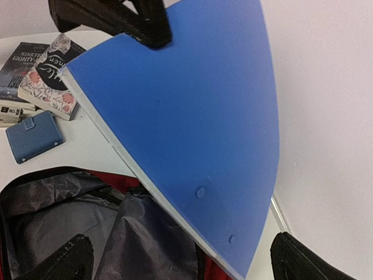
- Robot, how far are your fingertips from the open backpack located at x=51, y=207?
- 31.4 centimeters
